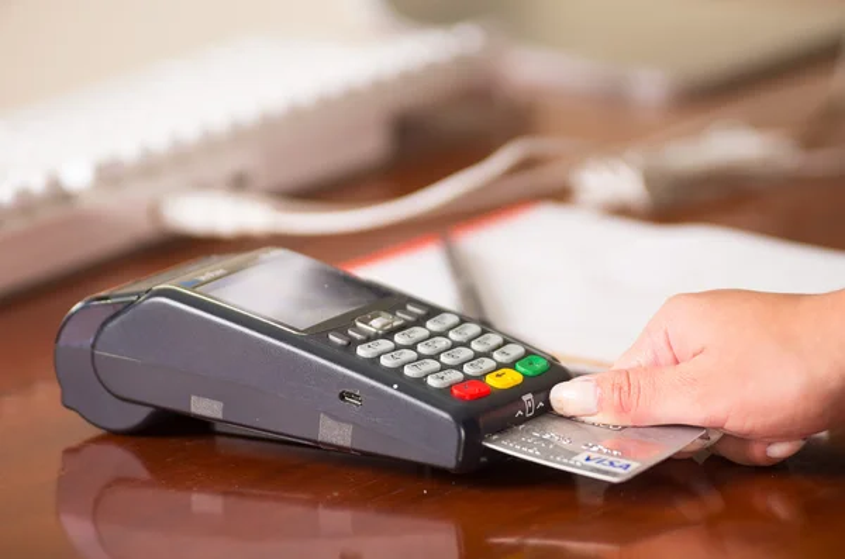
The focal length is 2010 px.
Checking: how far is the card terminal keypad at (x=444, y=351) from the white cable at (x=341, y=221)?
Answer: I'd say 29.9 cm.
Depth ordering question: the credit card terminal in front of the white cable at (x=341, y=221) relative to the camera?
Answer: yes
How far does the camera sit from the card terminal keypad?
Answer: About 68.2 cm from the camera.
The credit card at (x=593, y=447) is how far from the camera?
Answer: About 65.0 cm.
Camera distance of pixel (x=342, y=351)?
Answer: Close to 67.4 cm.
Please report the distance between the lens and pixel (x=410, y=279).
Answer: Depth: 83.4 cm.
